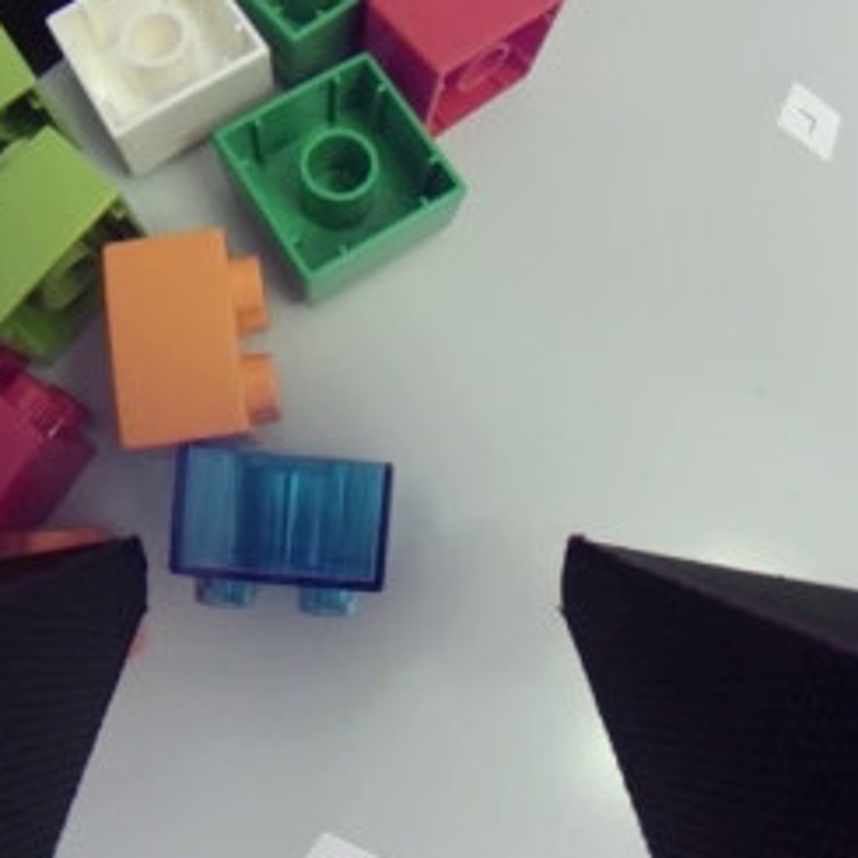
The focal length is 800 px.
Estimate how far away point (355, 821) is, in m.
0.133
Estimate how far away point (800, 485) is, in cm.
14.9
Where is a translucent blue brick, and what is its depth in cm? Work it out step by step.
Position in the image: (281, 520)
Edge pixels: (173, 520), (386, 536)
Apparent size = √((386 − 173)² + (536 − 520)²) = 214 px
True size ≈ 3.1 cm
Distance = focal length × true size / apparent size = 800 × 3.1 / 214 = 11.6 cm
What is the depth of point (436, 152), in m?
0.130
